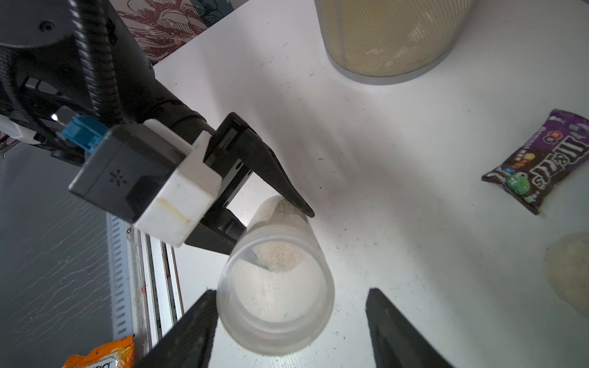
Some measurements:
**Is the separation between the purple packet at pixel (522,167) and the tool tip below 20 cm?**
no

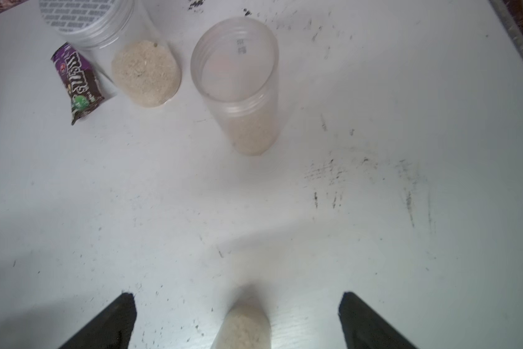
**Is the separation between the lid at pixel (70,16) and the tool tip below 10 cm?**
no

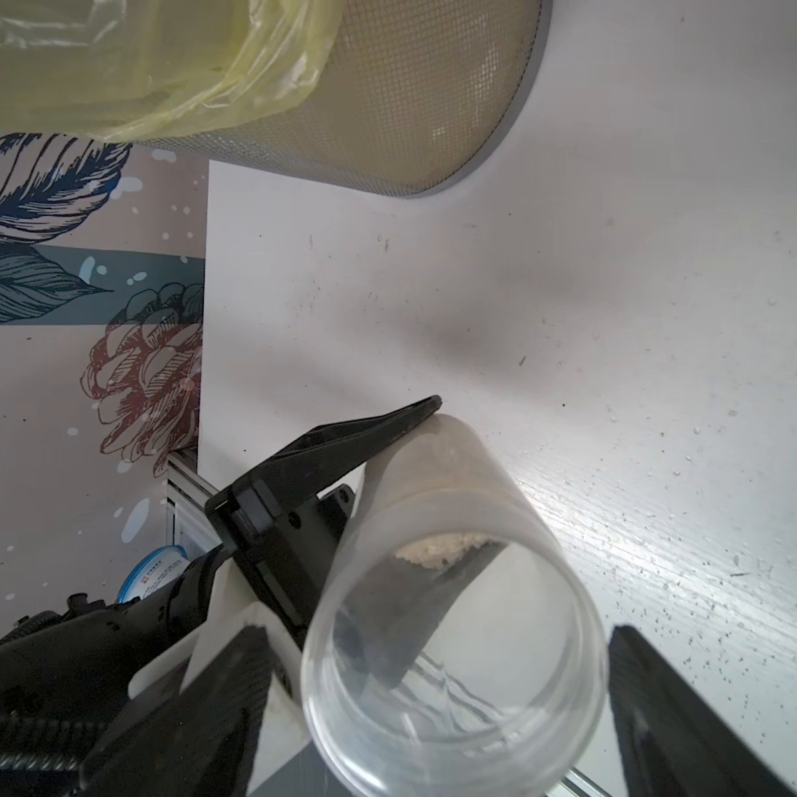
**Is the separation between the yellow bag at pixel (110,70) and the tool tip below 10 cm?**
no

